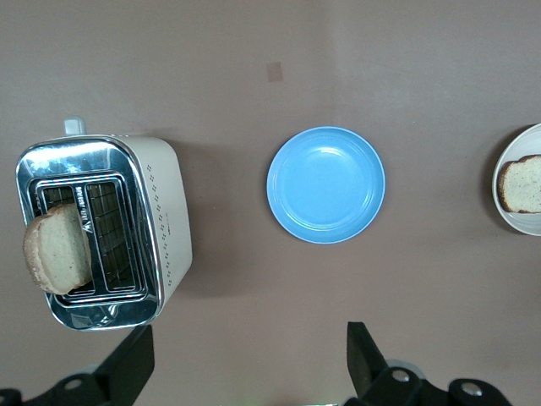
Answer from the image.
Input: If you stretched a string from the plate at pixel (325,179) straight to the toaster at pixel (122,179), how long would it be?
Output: About 31.9 cm
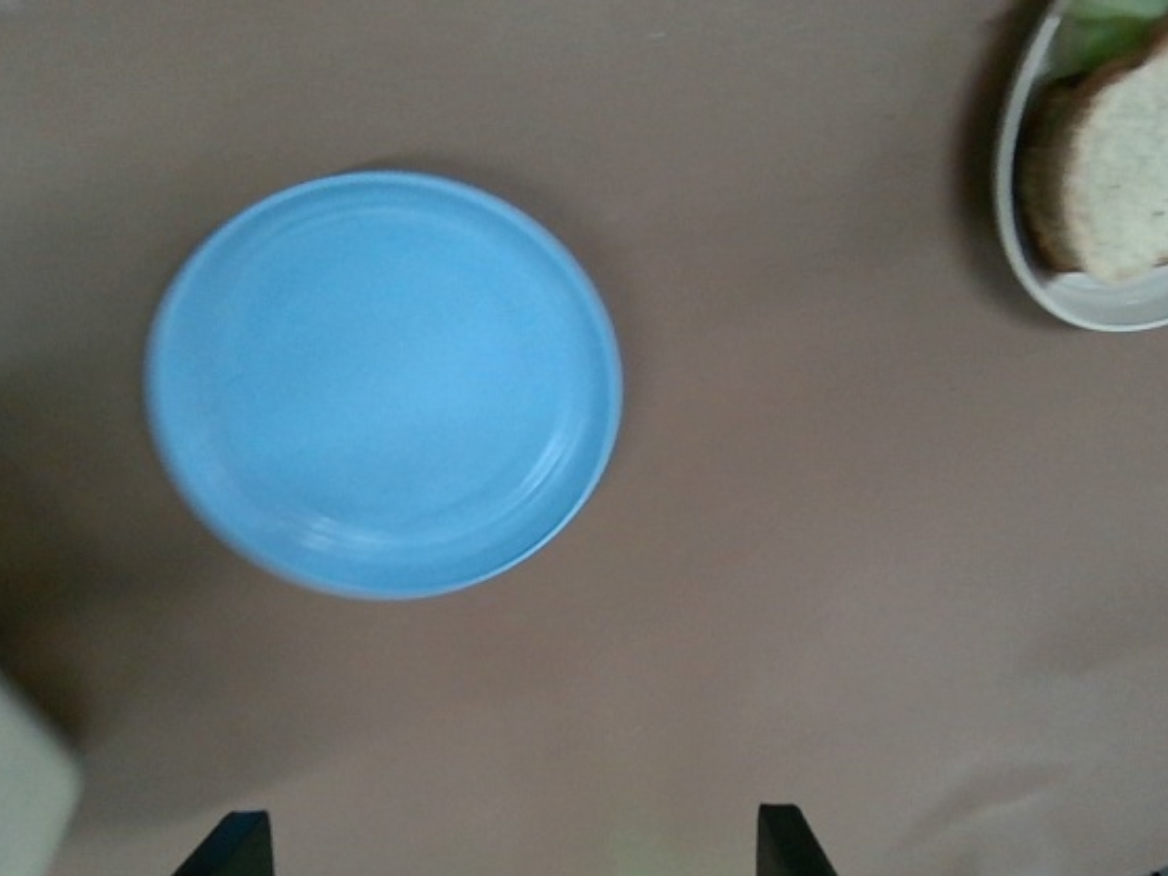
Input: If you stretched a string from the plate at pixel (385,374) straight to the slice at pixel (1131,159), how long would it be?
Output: About 34.1 cm
